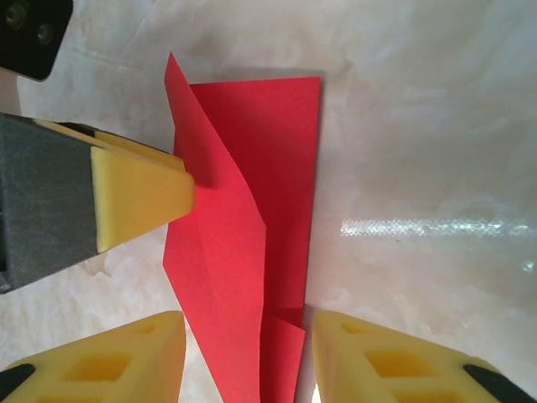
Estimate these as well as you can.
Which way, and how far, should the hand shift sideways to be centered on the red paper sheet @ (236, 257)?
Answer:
left by 0.5 cm
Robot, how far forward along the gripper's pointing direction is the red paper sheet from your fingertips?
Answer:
5.8 cm
